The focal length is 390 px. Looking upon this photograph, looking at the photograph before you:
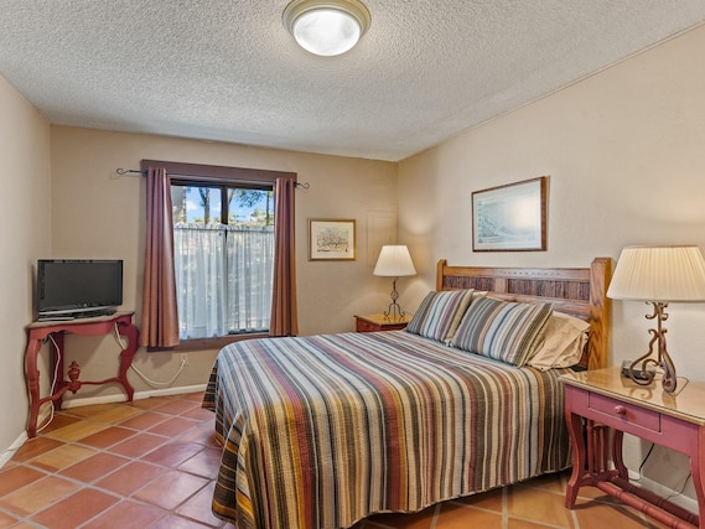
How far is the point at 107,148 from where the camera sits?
3.46 meters

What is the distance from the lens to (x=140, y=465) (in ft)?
7.94

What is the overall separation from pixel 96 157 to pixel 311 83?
7.25ft

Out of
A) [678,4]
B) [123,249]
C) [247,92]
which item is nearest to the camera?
[678,4]

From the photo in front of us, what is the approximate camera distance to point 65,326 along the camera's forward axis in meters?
2.94

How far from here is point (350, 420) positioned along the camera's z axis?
5.84 ft

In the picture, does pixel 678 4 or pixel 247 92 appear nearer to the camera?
pixel 678 4

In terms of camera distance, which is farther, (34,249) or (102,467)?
(34,249)

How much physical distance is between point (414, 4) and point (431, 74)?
2.38 feet

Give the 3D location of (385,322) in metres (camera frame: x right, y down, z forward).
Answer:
(0.33, 0.58, 3.89)

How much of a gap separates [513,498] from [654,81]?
2.40 meters

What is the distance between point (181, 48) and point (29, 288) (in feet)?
7.07

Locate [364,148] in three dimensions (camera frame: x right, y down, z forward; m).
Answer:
(0.12, -1.23, 4.12)

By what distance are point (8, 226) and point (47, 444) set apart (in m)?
1.53

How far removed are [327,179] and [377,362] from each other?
2540 mm

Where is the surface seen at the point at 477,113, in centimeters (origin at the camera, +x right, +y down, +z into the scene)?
(100, -121, 317)

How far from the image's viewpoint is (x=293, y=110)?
306 cm

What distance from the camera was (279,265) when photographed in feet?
13.1

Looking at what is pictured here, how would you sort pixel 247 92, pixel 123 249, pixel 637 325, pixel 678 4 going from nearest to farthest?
pixel 678 4 < pixel 637 325 < pixel 247 92 < pixel 123 249

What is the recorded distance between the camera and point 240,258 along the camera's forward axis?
13.2ft

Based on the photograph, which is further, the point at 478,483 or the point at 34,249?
the point at 34,249

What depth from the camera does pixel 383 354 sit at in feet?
8.48

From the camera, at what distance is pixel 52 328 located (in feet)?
9.42
